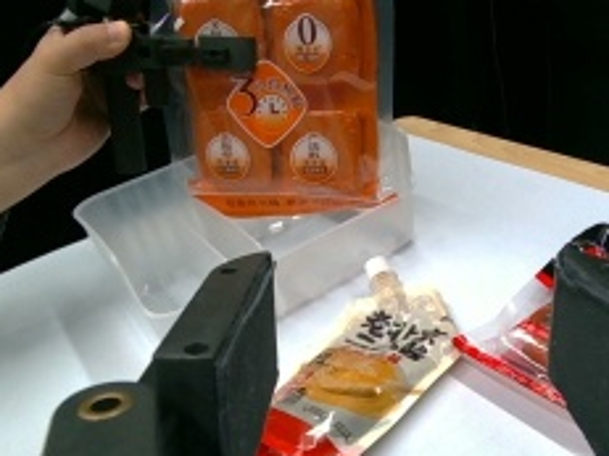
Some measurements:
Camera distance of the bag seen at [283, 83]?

0.421 m

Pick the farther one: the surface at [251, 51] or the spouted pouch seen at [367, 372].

the surface at [251, 51]

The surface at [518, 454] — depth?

0.272 m

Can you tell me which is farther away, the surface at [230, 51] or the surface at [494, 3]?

the surface at [494, 3]

